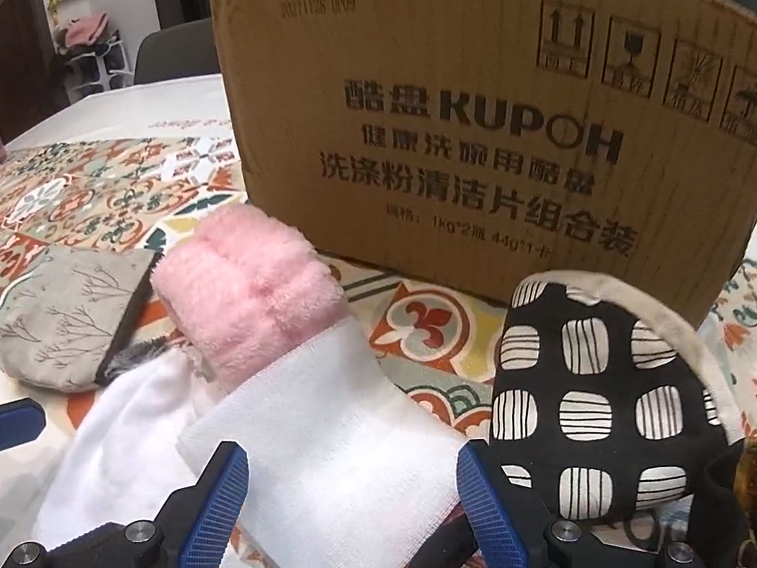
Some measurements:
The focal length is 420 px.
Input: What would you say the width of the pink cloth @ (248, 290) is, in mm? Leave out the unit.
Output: 54
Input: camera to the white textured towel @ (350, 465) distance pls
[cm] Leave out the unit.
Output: 13.6
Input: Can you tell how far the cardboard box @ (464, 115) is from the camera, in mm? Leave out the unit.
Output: 128
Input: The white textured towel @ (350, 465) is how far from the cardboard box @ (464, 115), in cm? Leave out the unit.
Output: 12.6
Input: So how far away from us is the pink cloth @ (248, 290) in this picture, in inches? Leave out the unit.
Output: 5.4
